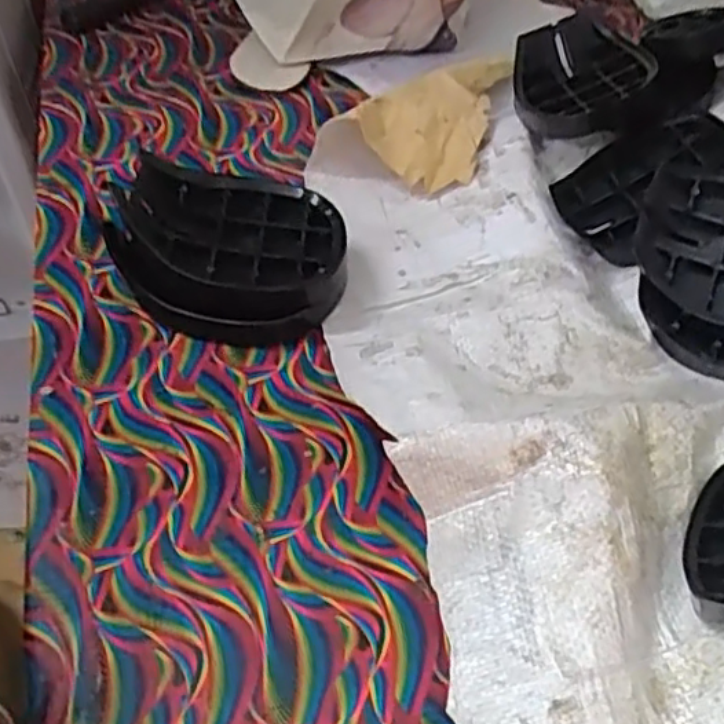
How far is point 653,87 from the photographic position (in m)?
0.543

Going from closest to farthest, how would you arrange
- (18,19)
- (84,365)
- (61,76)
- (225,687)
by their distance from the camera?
(225,687)
(84,365)
(61,76)
(18,19)

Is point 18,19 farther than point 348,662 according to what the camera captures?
Yes

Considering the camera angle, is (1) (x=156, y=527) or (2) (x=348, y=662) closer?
(2) (x=348, y=662)

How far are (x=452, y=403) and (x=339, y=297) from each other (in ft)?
0.365

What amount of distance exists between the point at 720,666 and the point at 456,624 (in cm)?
11.4

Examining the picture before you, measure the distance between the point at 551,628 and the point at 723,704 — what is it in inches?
3.05

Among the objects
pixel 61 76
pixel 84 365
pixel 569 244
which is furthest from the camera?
pixel 61 76

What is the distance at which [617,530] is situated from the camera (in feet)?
1.151

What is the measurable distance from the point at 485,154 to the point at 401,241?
97 mm

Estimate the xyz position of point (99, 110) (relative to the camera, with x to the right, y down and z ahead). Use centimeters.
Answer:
(-19.1, -18.1, 62.4)

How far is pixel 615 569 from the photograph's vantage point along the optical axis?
34.1 centimetres

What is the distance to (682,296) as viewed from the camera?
45.5cm

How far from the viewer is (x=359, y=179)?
0.556m

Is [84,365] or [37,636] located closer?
[37,636]

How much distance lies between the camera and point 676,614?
355 mm

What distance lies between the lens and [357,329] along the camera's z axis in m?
0.466

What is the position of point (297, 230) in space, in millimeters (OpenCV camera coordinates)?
(-36, -74, 476)

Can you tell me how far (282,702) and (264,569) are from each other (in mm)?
64

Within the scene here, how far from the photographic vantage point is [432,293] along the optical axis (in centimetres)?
48.5

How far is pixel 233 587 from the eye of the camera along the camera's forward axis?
367mm

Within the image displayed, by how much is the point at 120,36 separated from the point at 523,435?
0.518 m

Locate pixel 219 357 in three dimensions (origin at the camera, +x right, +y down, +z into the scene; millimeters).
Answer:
(-79, -1, 457)
